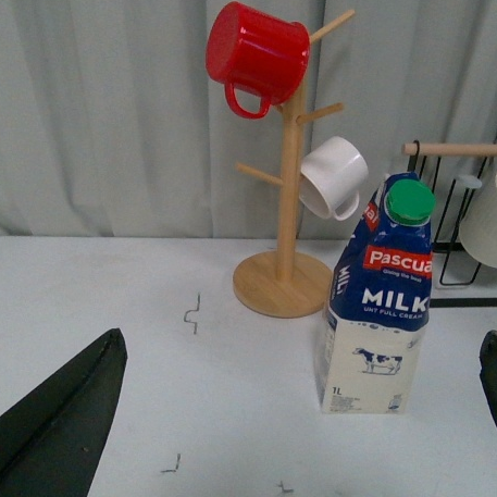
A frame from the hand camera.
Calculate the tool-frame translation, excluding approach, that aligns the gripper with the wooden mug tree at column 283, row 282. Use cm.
2.5 cm to the right, 23.7 cm down
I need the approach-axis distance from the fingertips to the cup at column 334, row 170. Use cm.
approximately 36.7 cm
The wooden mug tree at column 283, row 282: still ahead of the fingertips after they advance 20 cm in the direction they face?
yes
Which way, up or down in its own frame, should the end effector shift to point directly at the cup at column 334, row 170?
down
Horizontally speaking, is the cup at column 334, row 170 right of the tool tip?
yes
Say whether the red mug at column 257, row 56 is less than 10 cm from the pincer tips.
no
